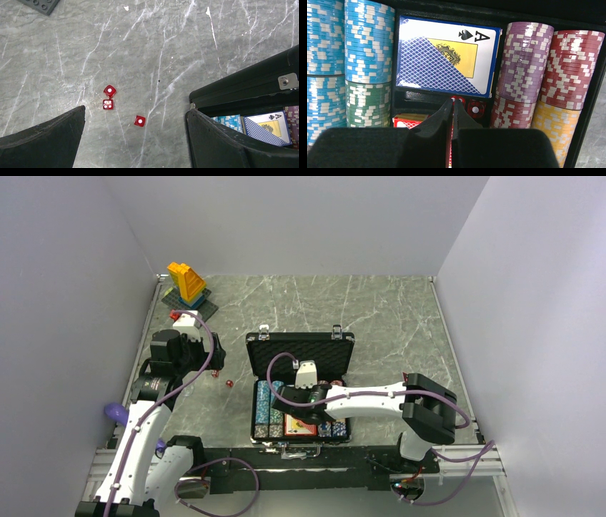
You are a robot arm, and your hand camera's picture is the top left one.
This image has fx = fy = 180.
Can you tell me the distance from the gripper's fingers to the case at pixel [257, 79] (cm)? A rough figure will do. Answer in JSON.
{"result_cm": 11}

